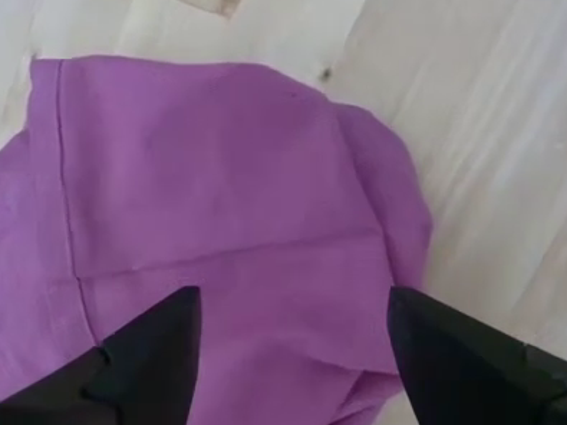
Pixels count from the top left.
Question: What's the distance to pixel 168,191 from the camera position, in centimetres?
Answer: 15.9cm

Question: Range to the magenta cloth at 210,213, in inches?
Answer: 6.2in

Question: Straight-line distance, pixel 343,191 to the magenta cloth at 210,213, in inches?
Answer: 1.8in

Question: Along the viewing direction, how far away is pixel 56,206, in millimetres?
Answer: 166mm

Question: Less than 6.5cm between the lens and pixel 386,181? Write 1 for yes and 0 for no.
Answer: 0

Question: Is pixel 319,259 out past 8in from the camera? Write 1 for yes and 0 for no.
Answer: 0

